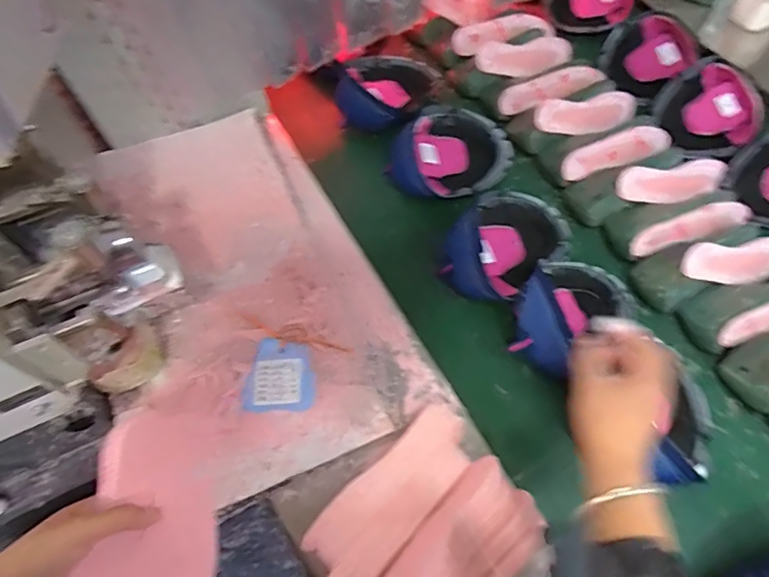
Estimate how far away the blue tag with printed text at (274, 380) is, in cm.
62.4
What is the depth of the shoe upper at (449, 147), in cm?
81.9
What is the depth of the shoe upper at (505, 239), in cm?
72.7
